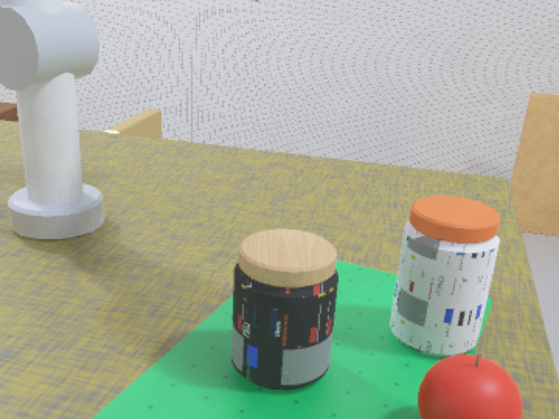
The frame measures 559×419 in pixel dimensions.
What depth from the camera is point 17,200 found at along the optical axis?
2.279 ft

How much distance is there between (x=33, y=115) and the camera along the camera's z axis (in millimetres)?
653

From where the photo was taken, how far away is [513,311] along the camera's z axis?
23.73 inches

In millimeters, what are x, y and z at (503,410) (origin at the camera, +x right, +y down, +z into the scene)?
(135, 122, 391)

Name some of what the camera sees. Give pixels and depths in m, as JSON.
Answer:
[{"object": "jar", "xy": [444, 275], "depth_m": 0.490}]

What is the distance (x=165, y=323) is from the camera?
0.544 m

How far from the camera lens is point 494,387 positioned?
0.396m

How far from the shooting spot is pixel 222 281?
622 mm

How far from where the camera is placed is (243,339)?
1.502 feet

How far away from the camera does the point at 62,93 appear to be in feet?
2.154
